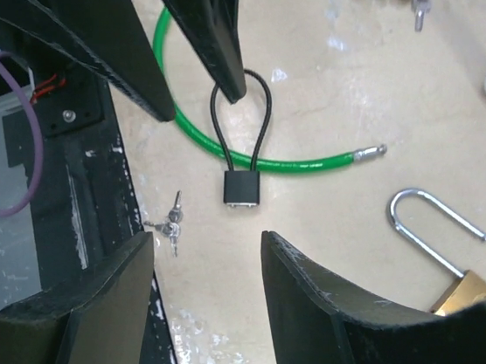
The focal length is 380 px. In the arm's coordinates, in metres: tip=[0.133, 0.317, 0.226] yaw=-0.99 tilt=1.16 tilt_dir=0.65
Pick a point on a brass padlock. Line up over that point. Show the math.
Brass padlock: pixel (469, 291)
Where the gripper would land: (245, 282)
Gap right in the image ≈ 0.181 m
Gap up in the image ≈ -0.011 m
Image right, in the arm's axes = (cos(yaw), sin(yaw)) = (cos(-0.99), sin(-0.99)) = (0.549, -0.836)
Image up, in the arm's axes = (-sin(yaw), cos(yaw)) = (0.836, 0.549)
Move = gap right × image right + gap up × image up = 0.181 × (0.549, -0.836) + (-0.011) × (0.836, 0.549) = (0.090, -0.157) m
New position = tip + move = (0.133, 0.317) + (0.090, -0.157) = (0.223, 0.160) m
Distance to move = √(0.090² + (-0.157)²) = 0.181 m
Lined up to begin with (within 0.02 m)? 0.181 ≥ 0.02, so no
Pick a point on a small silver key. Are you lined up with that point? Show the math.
Small silver key: pixel (177, 212)
Where the gripper would land: (245, 282)
Gap right in the image ≈ -0.065 m
Gap up in the image ≈ 0.067 m
Image right, in the arm's axes = (cos(yaw), sin(yaw)) = (cos(-0.99), sin(-0.99)) = (0.549, -0.836)
Image up, in the arm's axes = (-sin(yaw), cos(yaw)) = (0.836, 0.549)
Move = gap right × image right + gap up × image up = -0.065 × (0.549, -0.836) + 0.067 × (0.836, 0.549) = (0.020, 0.091) m
New position = tip + move = (0.133, 0.317) + (0.020, 0.091) = (0.153, 0.408) m
Distance to move = √(0.020² + 0.091²) = 0.093 m
Lined up (within 0.02 m)? 0.093 ≥ 0.02, so no
